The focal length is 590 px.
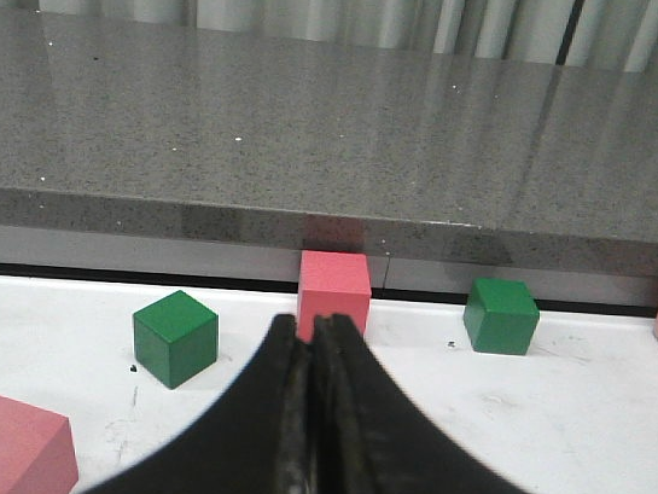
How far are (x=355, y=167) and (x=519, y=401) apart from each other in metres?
0.281

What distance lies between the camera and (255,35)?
3.480ft

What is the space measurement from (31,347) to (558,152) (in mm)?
613

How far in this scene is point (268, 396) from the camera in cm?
8.1

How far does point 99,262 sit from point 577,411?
44.9 cm

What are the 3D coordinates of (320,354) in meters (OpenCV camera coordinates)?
(-0.002, 0.019, 0.107)

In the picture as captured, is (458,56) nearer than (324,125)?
No

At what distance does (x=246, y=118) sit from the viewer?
71.5cm

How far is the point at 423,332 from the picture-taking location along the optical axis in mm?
564

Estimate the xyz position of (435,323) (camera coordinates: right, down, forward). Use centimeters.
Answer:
(10.3, 7.3, 57.8)

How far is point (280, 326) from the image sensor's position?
4.35 inches

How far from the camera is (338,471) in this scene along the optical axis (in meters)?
0.079

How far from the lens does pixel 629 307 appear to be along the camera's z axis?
61.5 cm

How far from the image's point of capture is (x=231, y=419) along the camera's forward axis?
7.5cm

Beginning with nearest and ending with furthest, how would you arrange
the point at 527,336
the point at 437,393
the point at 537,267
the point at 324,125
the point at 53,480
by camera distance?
the point at 53,480 < the point at 437,393 < the point at 527,336 < the point at 537,267 < the point at 324,125

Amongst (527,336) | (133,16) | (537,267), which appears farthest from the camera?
(133,16)

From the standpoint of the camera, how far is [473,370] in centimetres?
52.9

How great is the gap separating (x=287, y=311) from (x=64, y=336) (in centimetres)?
19.6

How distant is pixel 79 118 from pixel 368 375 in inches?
25.80

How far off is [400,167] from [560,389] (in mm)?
272

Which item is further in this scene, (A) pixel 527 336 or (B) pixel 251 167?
(B) pixel 251 167

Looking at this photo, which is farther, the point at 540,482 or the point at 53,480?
the point at 540,482

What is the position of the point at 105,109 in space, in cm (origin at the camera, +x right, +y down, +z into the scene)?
(-26.2, -16.2, 68.8)
